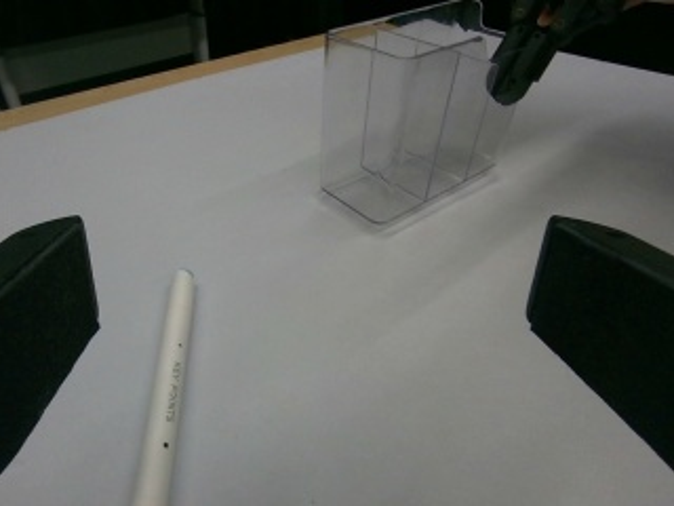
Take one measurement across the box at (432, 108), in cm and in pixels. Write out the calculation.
True size ~ 10.4 cm
Endpoints: (323, 127), (492, 99)
Size in the image = sqrt((492 - 323)**2 + (127 - 99)**2) = 171 px
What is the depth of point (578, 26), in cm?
26.0
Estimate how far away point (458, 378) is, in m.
0.210
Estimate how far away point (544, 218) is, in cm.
30.6
